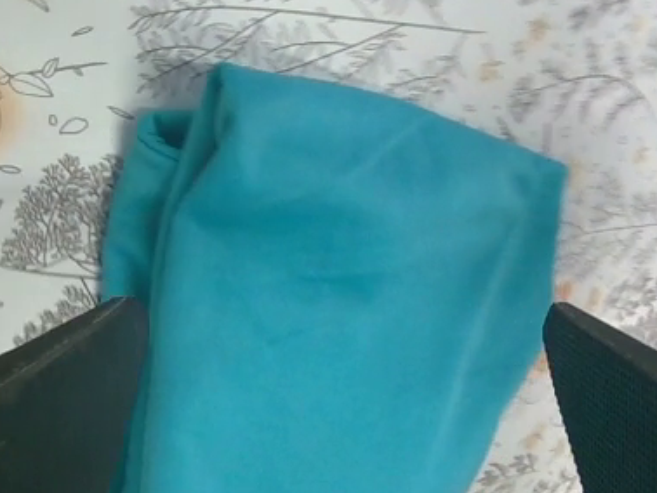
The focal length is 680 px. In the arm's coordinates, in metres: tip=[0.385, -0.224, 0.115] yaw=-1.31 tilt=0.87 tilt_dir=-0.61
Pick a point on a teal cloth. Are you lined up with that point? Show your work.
Teal cloth: pixel (334, 250)
Where the gripper would land, going straight down: (144, 211)
Offset right in the picture ≈ 0.063 m
Offset up in the picture ≈ -0.025 m
Picture right, in the arm's axes = (cos(yaw), sin(yaw)) = (cos(-1.31), sin(-1.31)) = (0.258, -0.966)
Picture up, in the arm's axes = (-sin(yaw), cos(yaw)) = (0.966, 0.258)
Move = offset right × picture right + offset up × picture up = 0.063 × (0.258, -0.966) + (-0.025) × (0.966, 0.258) = (-0.008, -0.067) m
Goal = tip + move = (0.385, -0.224) + (-0.008, -0.067) = (0.377, -0.291) m
Distance to move = √((-0.008)² + (-0.067)²) = 0.067 m
Lined up (within 0.02 m)? 0.067 ≥ 0.02, so no
